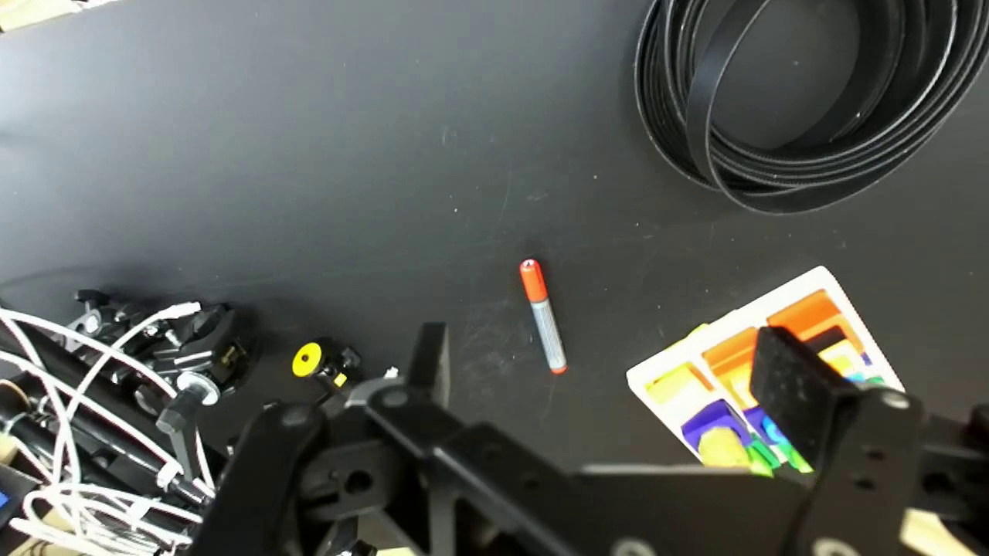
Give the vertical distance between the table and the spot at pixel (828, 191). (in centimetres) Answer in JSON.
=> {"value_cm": 6.4}
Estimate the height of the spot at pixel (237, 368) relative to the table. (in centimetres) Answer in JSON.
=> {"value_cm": 7.0}
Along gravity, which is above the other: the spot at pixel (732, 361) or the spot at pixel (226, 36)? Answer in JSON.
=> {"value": "spot at pixel (732, 361)"}
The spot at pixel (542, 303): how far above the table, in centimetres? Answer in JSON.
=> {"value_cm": 1.9}
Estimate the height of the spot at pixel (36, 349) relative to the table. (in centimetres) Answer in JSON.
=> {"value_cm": 6.8}
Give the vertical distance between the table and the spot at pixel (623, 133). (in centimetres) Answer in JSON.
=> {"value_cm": 0.0}
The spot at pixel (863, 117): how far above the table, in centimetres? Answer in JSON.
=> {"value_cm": 2.5}
